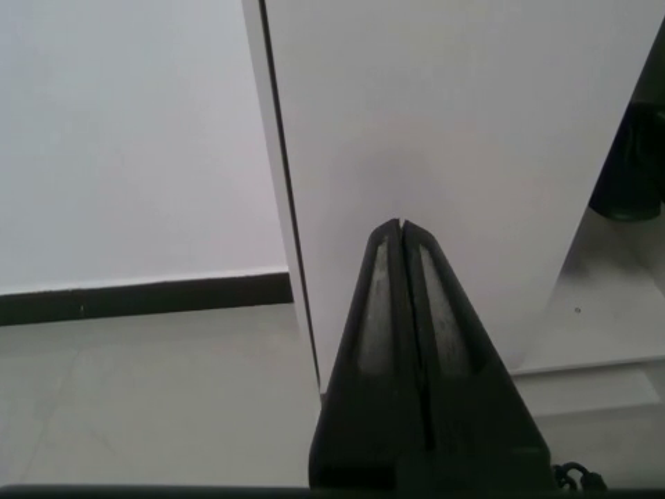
Could you figure out which of the point at <395, 135> and the point at <625, 190> is farther away? Answer: The point at <625, 190> is the farther one.
the depth at the point at <0, 78>? (Unit: mm) Answer: About 469 mm.
Please report the distance between the lens and the point at <654, 93>. (Unit: mm) Answer: 504 mm, roughly.
Can you tell if the point at <589, 154> is more than 180 mm away from the camera? (Y/N) Answer: Y.
Please tell me the depth of the point at <150, 122> as seen from the camera. (Unit: mm) Answer: The point at <150, 122> sits about 503 mm away.
depth from camera for the point at <85, 409>
(Unit: mm) Answer: Roughly 597 mm.
